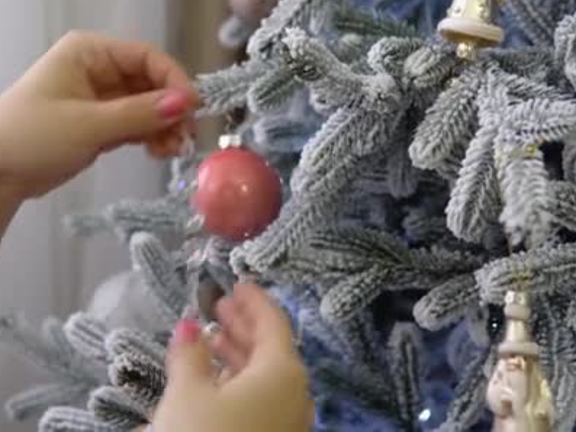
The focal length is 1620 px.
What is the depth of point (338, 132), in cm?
106.1
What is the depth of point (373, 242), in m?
1.11
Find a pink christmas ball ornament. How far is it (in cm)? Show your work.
Position in the image: (237, 193)
Edges: (229, 147), (243, 239)
Apparent size = √((243 - 229)² + (239 - 147)²) = 93 px
Real size ≈ 6.5 cm
Depth = focal length · real size / apparent size = 1620 · 6.5 / 93 = 113.2 cm
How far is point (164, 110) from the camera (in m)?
1.16
